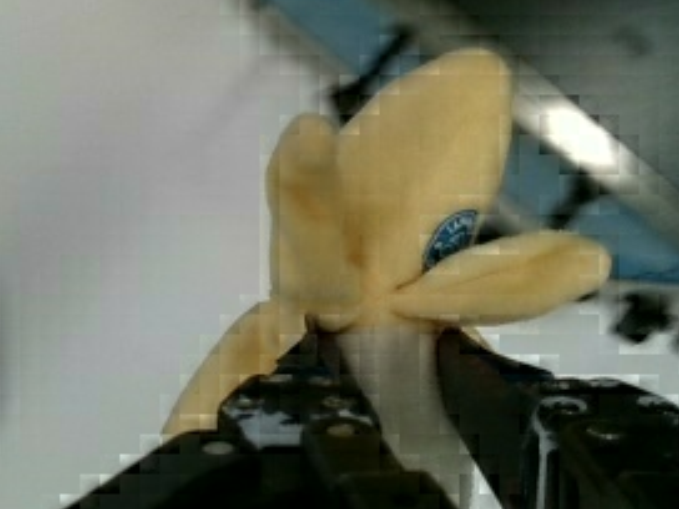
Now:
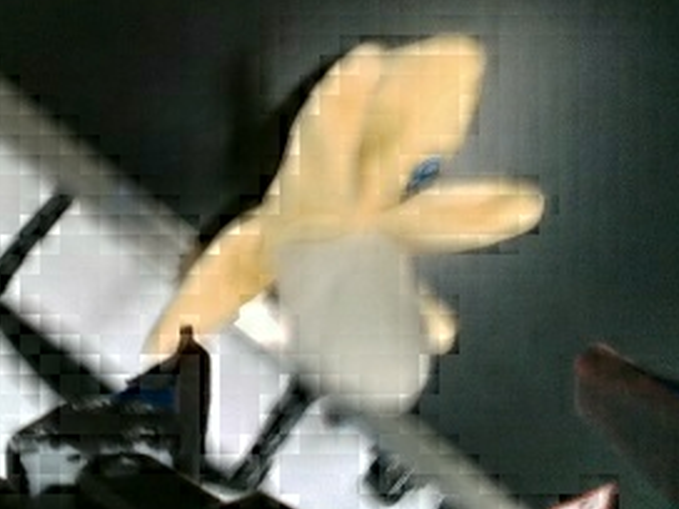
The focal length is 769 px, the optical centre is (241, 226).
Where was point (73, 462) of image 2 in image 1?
on the gripper
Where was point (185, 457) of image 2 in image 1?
on the gripper
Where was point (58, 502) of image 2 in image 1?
on the gripper
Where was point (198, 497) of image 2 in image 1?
on the gripper
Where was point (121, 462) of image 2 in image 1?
on the gripper
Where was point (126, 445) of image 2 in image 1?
on the gripper
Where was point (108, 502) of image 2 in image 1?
on the gripper
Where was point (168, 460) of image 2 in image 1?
on the gripper
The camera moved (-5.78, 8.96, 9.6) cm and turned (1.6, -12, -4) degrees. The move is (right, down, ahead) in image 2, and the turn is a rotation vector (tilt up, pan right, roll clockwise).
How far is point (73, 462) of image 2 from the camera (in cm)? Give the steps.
In image 1: it moves with the camera, so can't triangulate
Depth by eye ≈ 10.9 cm
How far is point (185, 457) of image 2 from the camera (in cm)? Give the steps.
In image 1: it moves with the camera, so can't triangulate
Depth by eye ≈ 11.4 cm
